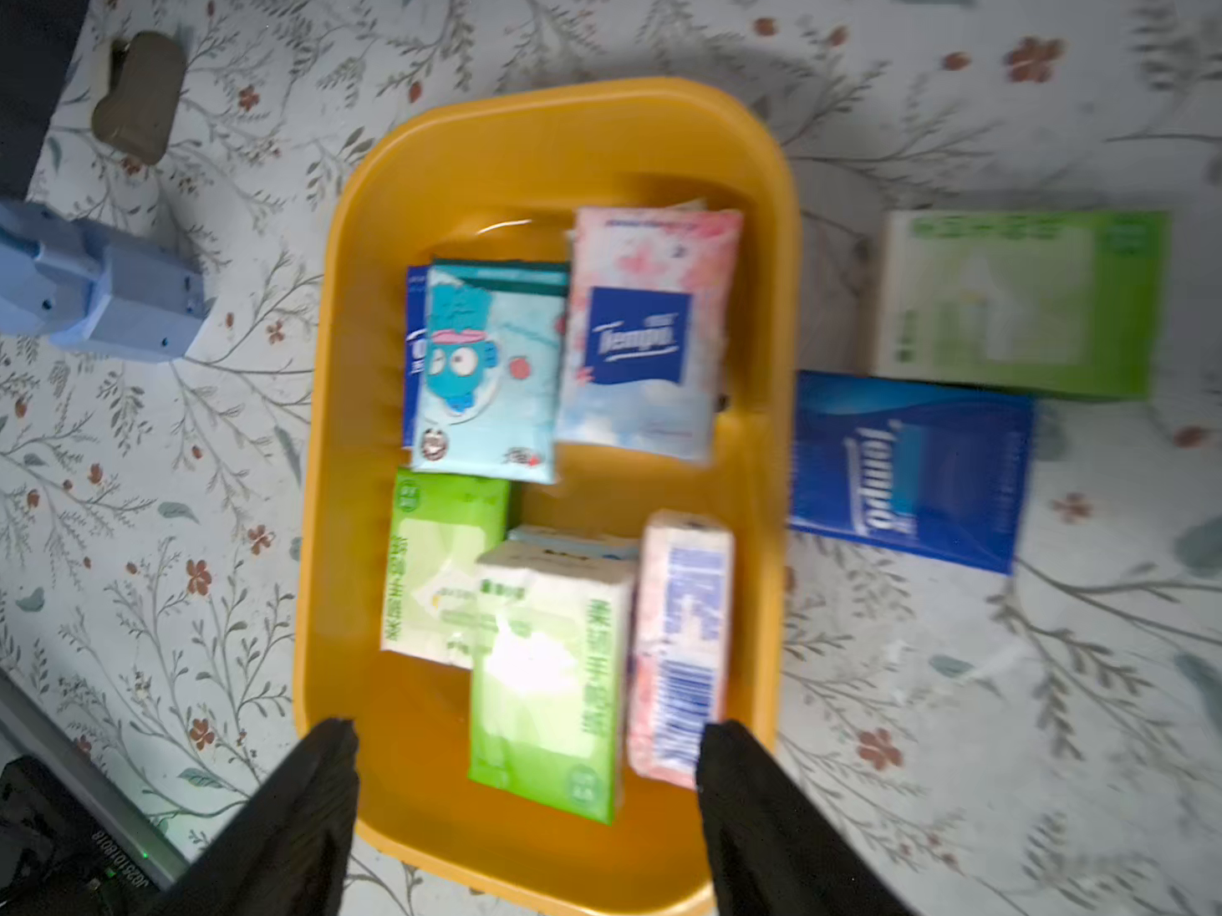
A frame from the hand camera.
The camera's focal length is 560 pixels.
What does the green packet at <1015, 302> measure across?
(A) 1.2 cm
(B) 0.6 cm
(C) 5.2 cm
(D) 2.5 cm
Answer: C
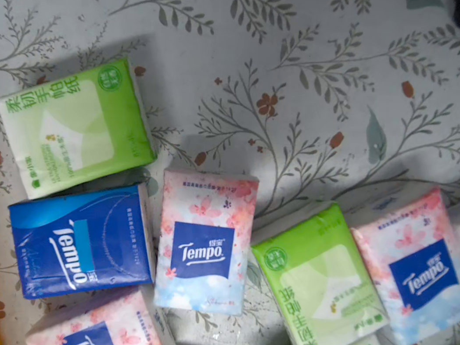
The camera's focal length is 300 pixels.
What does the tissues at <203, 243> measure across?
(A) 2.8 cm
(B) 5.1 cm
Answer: B
